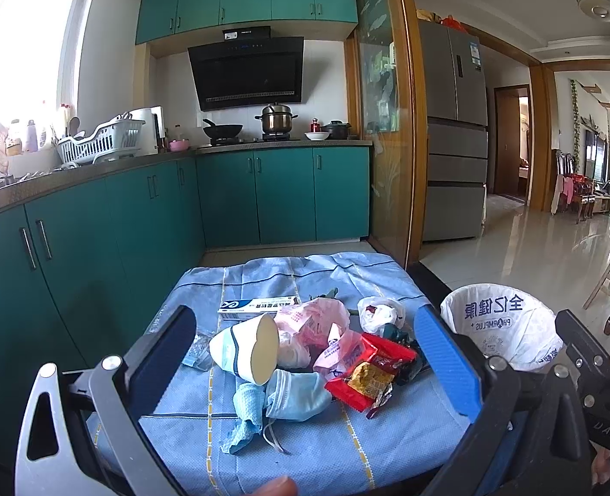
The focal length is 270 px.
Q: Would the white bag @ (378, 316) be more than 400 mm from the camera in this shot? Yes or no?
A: No.
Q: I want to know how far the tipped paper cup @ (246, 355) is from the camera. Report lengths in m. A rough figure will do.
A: Roughly 0.28 m.
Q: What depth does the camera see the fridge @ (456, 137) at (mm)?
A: Roughly 1663 mm.
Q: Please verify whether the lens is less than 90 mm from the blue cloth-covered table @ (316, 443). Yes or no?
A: No.
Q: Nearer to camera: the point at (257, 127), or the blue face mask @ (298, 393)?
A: The blue face mask @ (298, 393).
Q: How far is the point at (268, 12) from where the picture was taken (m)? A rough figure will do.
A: Roughly 1.40 m.
